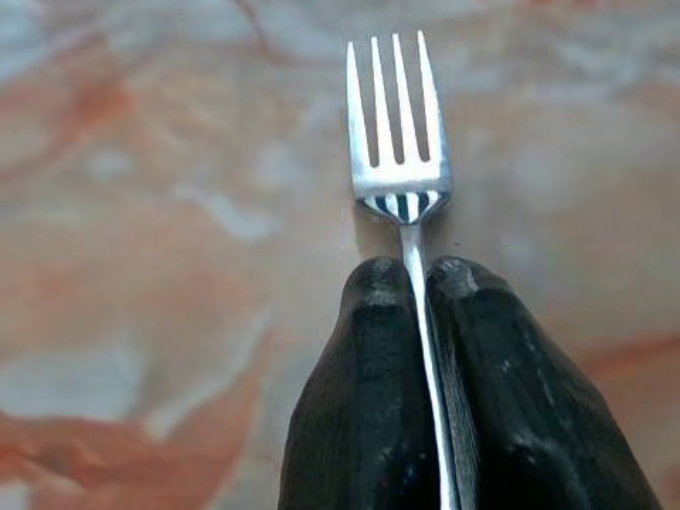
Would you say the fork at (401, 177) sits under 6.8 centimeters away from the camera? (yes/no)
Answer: no
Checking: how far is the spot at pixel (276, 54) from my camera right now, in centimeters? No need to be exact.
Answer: 20
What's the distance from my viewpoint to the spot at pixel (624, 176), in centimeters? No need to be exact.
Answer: 14
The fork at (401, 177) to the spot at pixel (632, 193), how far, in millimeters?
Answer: 58
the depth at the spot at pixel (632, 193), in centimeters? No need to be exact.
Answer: 14
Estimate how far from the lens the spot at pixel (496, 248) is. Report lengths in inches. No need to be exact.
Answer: 5
